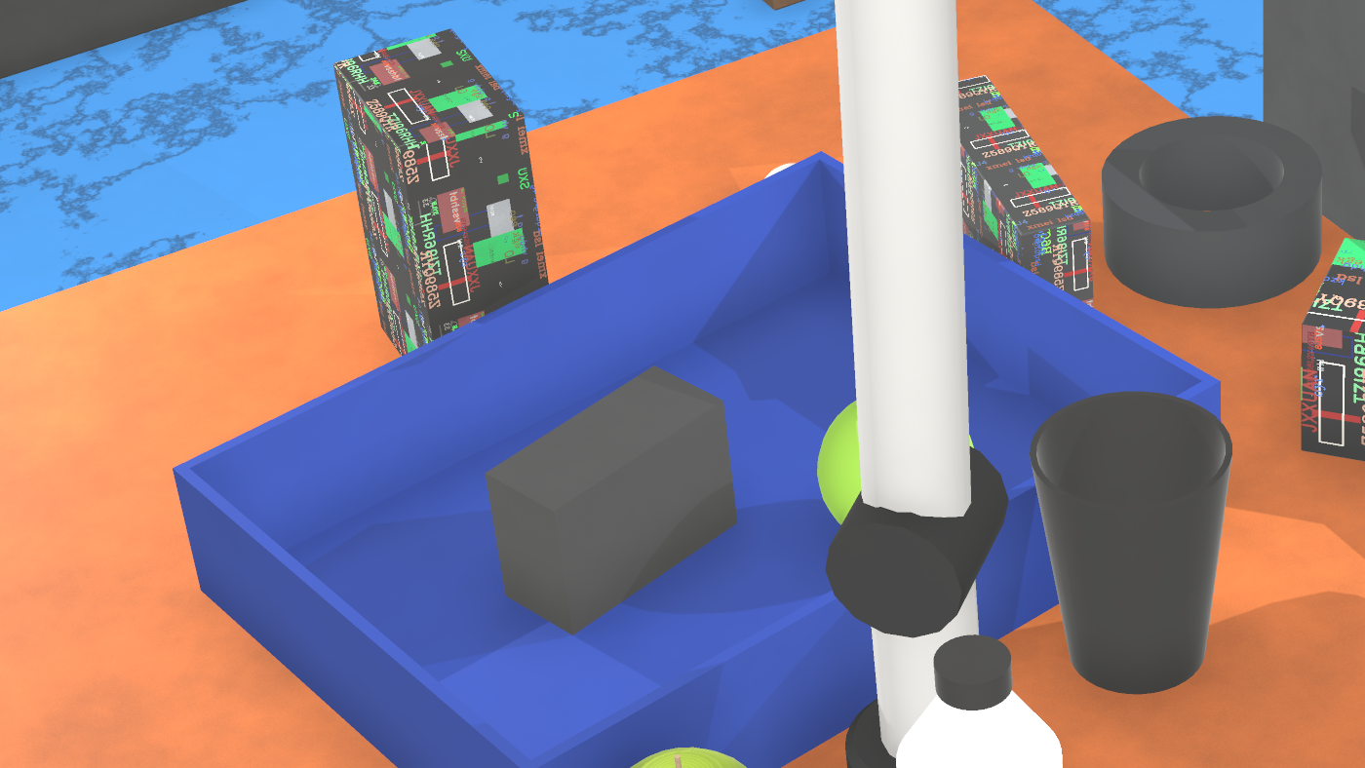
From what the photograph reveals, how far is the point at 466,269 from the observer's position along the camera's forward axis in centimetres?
171.6

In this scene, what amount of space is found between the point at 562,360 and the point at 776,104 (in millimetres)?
317

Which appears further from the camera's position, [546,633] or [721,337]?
[721,337]

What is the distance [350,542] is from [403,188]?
17.8cm

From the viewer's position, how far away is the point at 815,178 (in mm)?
1798

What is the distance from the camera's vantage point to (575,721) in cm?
155.0

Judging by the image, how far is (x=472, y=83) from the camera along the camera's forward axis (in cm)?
171.3

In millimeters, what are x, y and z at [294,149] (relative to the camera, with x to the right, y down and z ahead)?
(-418, -253, 3657)

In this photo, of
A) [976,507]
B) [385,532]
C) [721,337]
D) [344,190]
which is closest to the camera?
[976,507]

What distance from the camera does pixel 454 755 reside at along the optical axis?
1.475m

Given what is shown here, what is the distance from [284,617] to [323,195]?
202.4cm

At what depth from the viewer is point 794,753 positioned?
151.6cm

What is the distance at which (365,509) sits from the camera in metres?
1.700

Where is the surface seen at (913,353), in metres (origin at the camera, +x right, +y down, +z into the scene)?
(0.090, -0.012, 1.327)

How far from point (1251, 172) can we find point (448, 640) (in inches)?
20.79

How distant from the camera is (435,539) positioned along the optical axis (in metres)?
1.674

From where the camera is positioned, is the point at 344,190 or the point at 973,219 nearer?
the point at 973,219

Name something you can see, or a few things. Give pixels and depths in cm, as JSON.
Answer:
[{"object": "block", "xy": [612, 498], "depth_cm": 158.6}]
